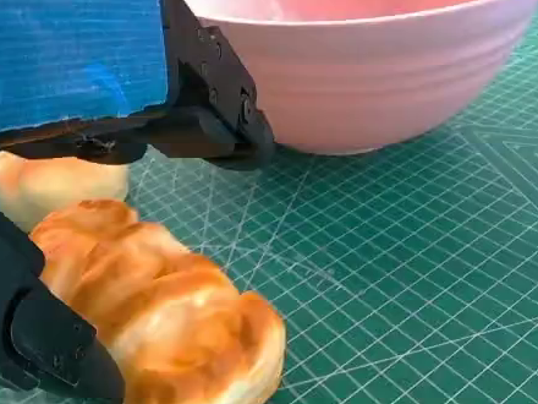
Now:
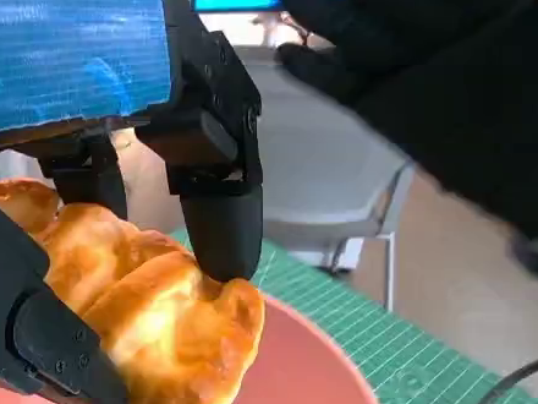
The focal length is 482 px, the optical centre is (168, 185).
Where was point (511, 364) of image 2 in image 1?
out of view
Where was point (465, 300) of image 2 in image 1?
out of view
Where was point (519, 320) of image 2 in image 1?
out of view
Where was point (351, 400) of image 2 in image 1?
out of view
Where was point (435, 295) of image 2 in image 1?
out of view
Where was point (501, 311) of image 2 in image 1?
out of view
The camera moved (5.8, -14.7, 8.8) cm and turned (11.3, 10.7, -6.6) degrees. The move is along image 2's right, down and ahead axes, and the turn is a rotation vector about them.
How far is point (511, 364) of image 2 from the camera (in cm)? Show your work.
Match in image 1: out of view, so can't triangulate
Depth: about 132.1 cm
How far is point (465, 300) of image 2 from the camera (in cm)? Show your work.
Match in image 1: out of view, so can't triangulate
Depth: about 158.3 cm
